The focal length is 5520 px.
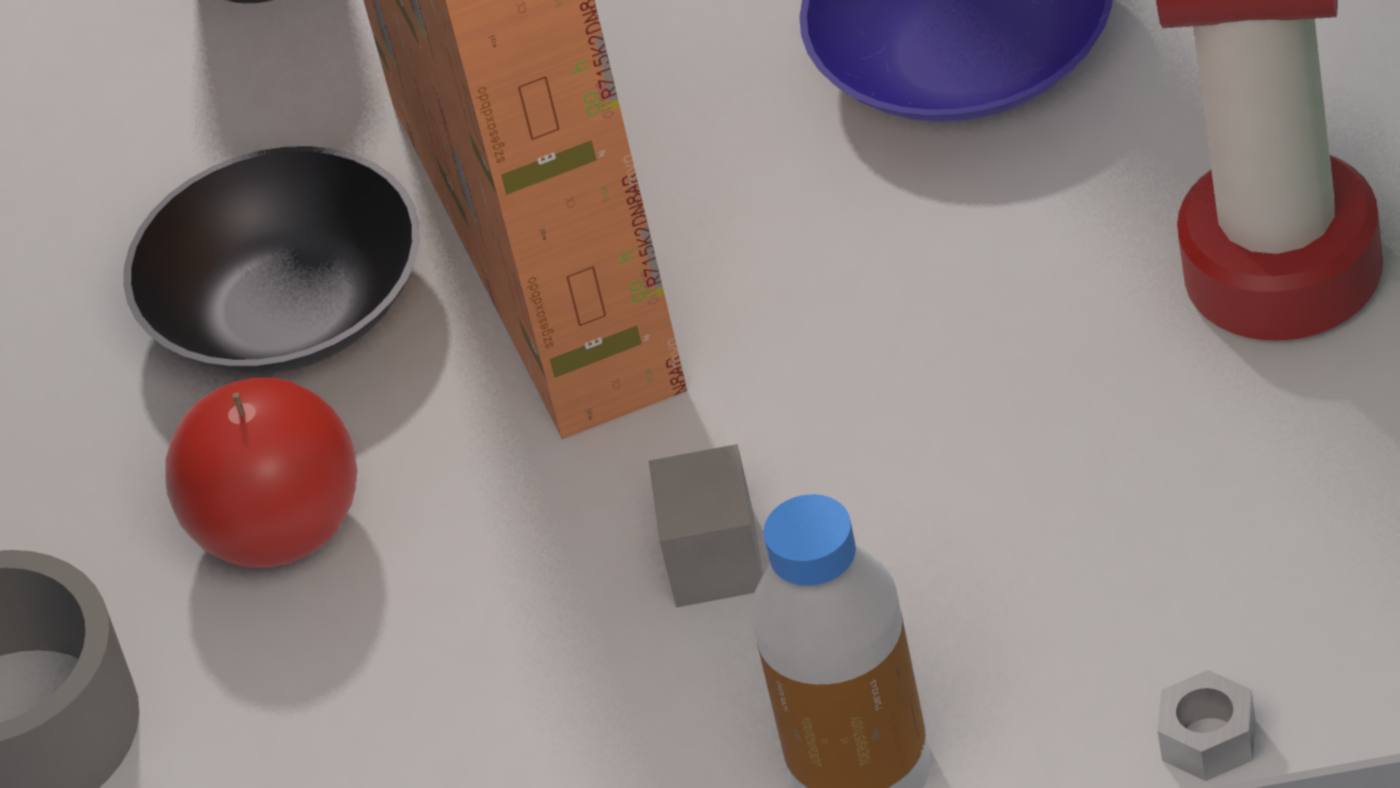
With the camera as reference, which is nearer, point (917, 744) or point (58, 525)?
point (917, 744)

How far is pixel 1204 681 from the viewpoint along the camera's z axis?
6.401ft

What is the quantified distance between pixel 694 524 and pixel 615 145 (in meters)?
0.14

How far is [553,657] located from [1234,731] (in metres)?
0.26

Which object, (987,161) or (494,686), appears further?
(987,161)

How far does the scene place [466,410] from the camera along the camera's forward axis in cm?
212.1

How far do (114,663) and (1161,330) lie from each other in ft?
1.36

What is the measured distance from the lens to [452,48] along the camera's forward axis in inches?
77.48

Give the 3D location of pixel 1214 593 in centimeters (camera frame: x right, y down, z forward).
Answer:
(18.6, 7.2, 200.0)

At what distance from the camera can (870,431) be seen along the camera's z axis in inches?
81.90

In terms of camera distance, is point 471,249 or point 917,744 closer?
point 917,744

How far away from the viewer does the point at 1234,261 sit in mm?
2061

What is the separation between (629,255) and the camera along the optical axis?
2049 millimetres

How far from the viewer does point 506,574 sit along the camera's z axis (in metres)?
2.06

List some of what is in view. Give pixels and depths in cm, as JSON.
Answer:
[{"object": "bottle", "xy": [836, 655], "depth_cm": 188.8}, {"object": "block", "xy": [706, 525], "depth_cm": 201.1}]

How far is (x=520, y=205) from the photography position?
2.01 m

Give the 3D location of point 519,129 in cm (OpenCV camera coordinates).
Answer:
(-6.5, -9.5, 198.7)

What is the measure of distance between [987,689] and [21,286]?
1.506 ft
